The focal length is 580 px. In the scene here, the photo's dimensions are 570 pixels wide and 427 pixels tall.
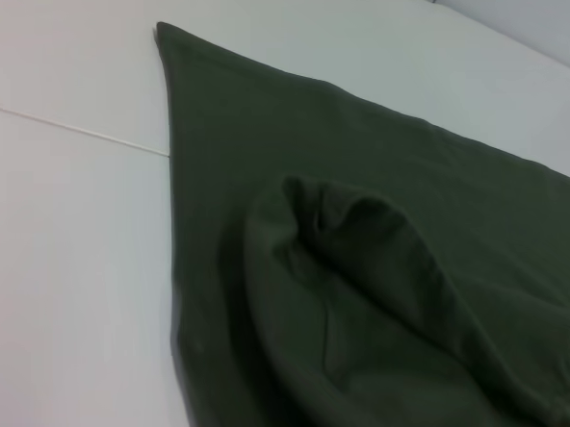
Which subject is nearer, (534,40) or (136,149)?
(136,149)

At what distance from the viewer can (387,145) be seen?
1.472 feet

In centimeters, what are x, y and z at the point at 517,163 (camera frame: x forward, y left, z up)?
(54.6, -21.2, 4.5)

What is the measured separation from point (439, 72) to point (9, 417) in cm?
57.6

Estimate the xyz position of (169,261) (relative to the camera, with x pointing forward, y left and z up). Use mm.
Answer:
(257, 51, -21)

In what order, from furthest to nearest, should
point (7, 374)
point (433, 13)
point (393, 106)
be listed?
point (433, 13) → point (393, 106) → point (7, 374)

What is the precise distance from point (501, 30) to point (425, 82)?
42.7 cm

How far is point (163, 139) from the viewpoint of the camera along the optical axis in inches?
12.66

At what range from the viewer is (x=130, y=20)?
405mm

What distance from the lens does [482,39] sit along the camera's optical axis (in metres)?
0.856

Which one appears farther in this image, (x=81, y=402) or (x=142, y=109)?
(x=142, y=109)

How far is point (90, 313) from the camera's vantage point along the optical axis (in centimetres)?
21.8

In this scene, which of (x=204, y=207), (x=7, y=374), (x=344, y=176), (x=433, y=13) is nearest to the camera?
(x=7, y=374)

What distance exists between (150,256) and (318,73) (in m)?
0.286

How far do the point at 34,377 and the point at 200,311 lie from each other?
0.070m

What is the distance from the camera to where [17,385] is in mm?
186

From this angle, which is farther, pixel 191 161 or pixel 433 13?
pixel 433 13

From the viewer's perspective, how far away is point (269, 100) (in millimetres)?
409

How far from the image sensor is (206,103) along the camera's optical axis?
369 mm

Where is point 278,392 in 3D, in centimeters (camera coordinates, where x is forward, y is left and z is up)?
(22.7, 0.2, -7.0)

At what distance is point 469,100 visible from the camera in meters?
0.623

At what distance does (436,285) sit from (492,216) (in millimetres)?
186

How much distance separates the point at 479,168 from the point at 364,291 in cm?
25.4
